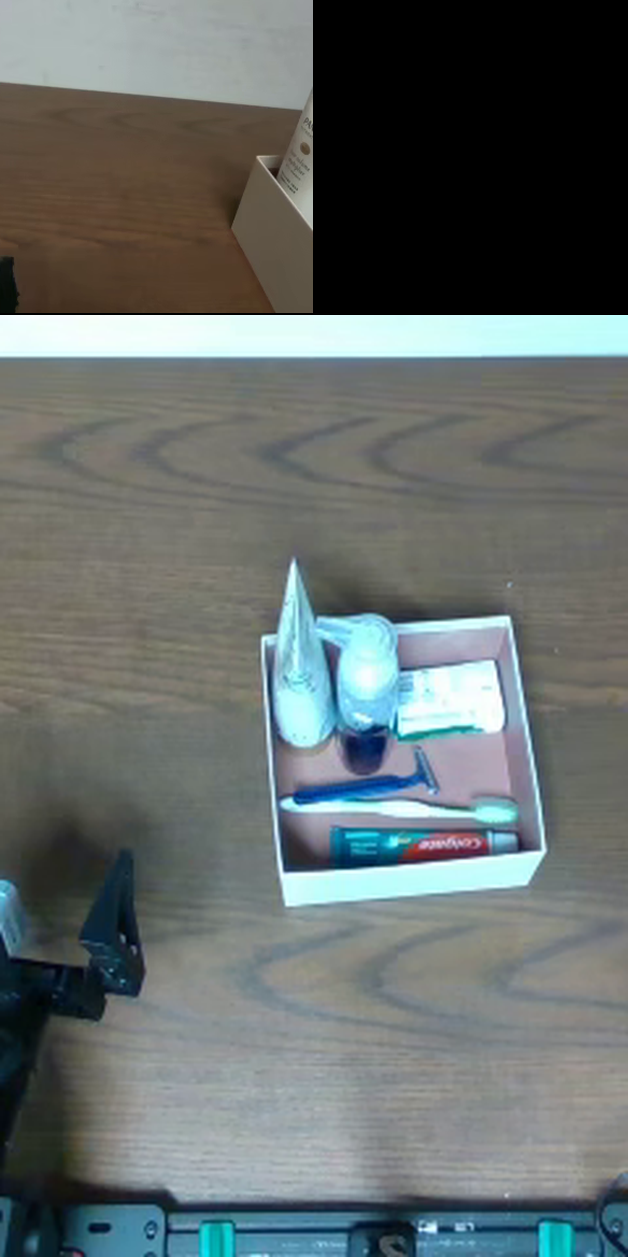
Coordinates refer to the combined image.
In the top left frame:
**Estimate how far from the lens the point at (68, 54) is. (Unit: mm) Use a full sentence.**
From the look of it, the point at (68, 54) is 562 mm from the camera.

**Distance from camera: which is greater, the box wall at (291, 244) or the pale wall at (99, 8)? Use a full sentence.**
In this photo, of the box wall at (291, 244) and the pale wall at (99, 8), the more distant one is the pale wall.

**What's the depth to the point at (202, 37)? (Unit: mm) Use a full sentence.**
In camera coordinates, the point at (202, 37) has a depth of 572 mm.

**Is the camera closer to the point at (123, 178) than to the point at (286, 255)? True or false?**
False

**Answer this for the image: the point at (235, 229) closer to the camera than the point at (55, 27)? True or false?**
True

